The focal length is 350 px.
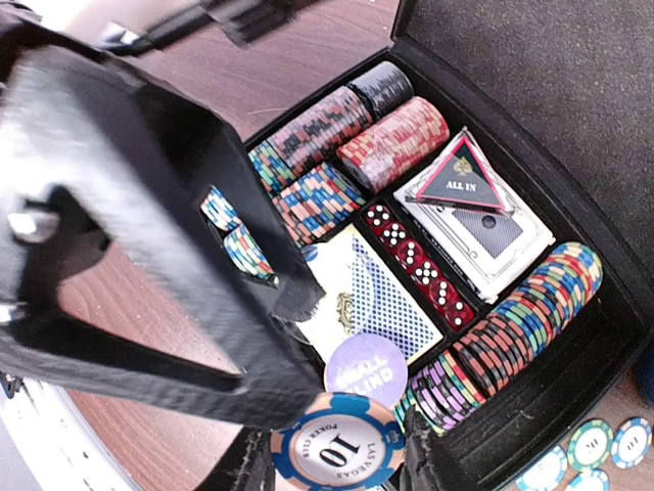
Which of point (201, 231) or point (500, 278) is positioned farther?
point (500, 278)

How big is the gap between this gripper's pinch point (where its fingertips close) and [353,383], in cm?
9.2

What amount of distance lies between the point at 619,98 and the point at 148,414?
0.402m

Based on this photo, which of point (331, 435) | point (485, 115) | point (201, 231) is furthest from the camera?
point (485, 115)

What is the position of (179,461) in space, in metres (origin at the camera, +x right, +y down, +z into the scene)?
(-0.124, 0.177, 0.224)

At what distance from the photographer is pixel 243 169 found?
0.115 metres

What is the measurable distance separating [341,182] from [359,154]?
0.021m

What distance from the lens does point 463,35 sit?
0.658ft

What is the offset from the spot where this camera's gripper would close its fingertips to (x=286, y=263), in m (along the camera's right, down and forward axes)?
(-0.018, -0.047, 0.029)

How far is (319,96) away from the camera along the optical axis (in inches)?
9.68

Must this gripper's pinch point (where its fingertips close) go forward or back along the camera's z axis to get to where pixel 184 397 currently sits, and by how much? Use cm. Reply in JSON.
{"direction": "back", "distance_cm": 3.0}

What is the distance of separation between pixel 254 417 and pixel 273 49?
34.6 centimetres

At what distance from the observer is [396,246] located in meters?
0.218

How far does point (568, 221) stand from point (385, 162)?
0.124 metres

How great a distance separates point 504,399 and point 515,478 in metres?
0.054

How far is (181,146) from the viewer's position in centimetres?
10.9

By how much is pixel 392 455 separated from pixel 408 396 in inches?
4.40

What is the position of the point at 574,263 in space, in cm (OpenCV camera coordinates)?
(14.5, 1.2, 17.3)

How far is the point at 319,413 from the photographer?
8.6 cm

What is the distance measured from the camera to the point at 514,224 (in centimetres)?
19.6

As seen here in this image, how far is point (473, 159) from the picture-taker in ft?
0.694

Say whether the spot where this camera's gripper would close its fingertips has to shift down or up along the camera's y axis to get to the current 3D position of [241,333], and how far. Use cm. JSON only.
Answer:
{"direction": "up", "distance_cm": 3.8}

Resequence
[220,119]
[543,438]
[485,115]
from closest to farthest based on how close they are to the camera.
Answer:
1. [220,119]
2. [543,438]
3. [485,115]

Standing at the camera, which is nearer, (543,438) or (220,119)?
(220,119)

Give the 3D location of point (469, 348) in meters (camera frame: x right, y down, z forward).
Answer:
(0.076, 0.058, 0.176)

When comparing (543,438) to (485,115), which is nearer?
(543,438)

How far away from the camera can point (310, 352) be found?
0.203m
